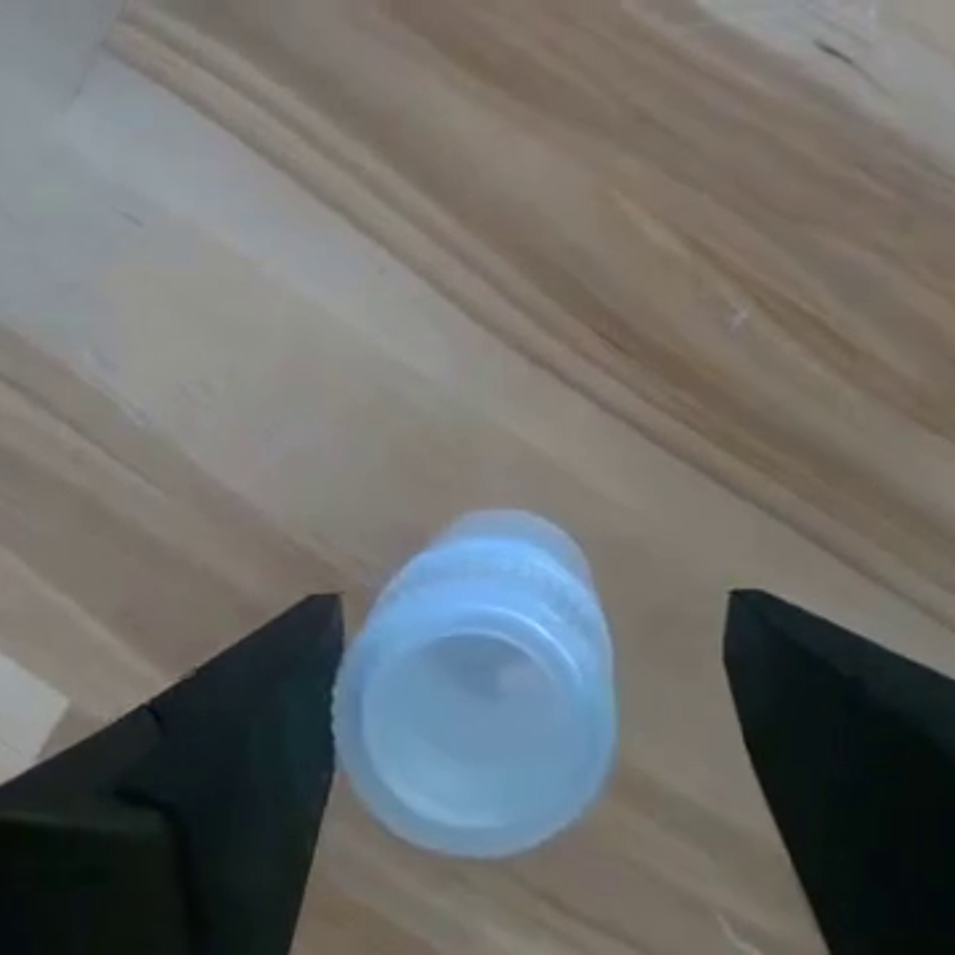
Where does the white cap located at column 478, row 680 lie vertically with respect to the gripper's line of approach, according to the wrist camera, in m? down: 0.002 m
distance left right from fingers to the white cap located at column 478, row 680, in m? left: 0.009 m
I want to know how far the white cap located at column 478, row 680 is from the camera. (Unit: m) 0.102 m
